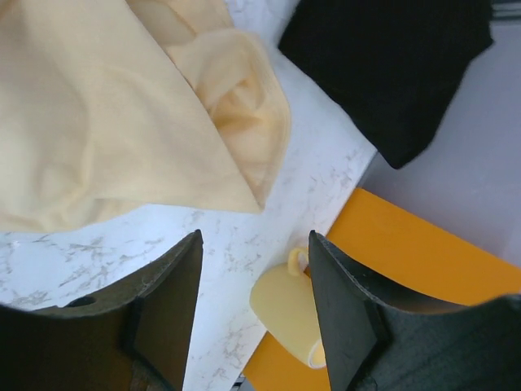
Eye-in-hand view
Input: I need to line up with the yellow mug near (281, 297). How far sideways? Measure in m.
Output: 0.028 m to the right
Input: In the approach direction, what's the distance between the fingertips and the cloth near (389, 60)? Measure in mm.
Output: 238 mm
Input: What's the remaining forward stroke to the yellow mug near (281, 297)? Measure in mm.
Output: 67 mm
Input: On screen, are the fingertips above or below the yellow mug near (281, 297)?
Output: above
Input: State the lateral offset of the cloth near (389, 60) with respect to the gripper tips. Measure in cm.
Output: 13.9 cm to the right
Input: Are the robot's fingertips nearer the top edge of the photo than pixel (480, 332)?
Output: yes
